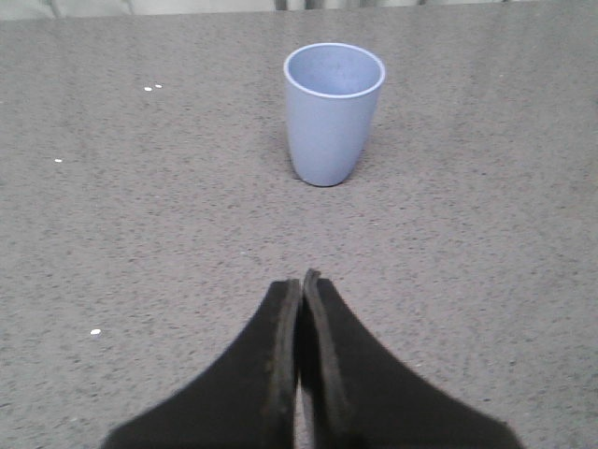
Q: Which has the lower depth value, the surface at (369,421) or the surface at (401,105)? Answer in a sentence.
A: It looks like the surface at (369,421) is nearer.
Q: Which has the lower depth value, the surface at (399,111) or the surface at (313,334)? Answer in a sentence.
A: It looks like the surface at (313,334) is nearer.
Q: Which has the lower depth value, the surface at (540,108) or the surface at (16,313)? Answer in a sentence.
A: It looks like the surface at (16,313) is nearer.
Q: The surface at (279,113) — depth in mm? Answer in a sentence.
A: It's about 488 millimeters away.
